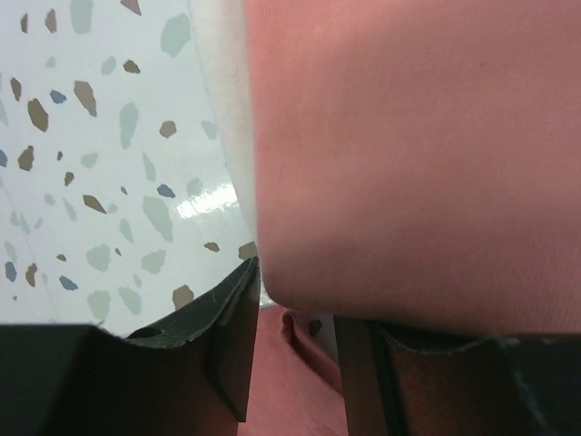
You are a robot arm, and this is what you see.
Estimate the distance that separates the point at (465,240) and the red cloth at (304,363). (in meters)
0.091
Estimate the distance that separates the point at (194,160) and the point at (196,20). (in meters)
0.062
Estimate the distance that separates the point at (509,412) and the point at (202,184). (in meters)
0.163
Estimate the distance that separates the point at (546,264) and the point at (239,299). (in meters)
0.074
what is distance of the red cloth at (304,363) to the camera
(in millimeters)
146
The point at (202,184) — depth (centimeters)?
17.6
